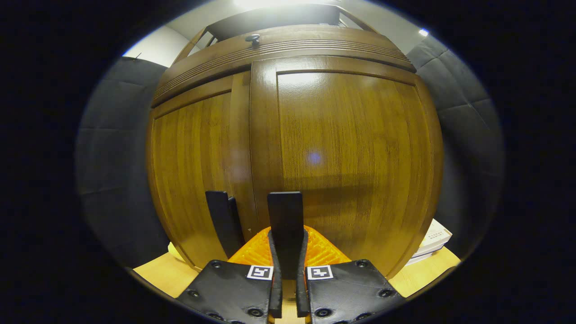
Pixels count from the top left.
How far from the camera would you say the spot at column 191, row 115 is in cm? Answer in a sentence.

The distance between the lens and the spot at column 191, row 115 is 17.6 cm.

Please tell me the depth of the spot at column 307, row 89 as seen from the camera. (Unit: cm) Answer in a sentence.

The z-distance from the camera to the spot at column 307, row 89 is 14.2 cm.

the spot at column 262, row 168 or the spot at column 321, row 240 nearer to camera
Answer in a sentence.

Looking at the spot at column 262, row 168 and the spot at column 321, row 240, the camera sits closer to the spot at column 321, row 240.

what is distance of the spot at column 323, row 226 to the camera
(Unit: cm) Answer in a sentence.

Seen from the camera, the spot at column 323, row 226 lies at a depth of 15.5 cm.

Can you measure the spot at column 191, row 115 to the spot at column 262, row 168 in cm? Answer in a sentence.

Measured in 3D, the distance from the spot at column 191, row 115 to the spot at column 262, row 168 is 15.5 cm.

